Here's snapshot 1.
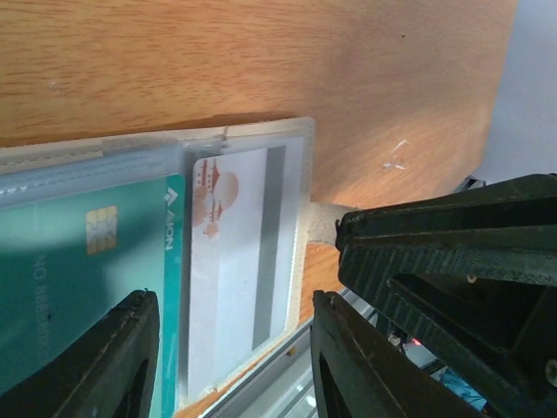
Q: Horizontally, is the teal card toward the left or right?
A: Left.
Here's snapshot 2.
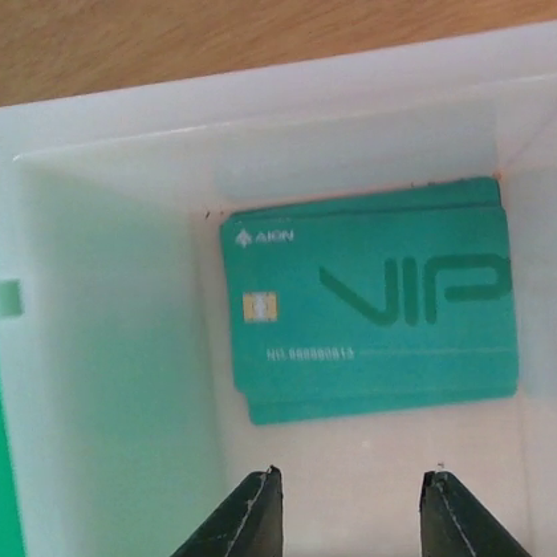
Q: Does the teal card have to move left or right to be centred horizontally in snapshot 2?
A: Left.
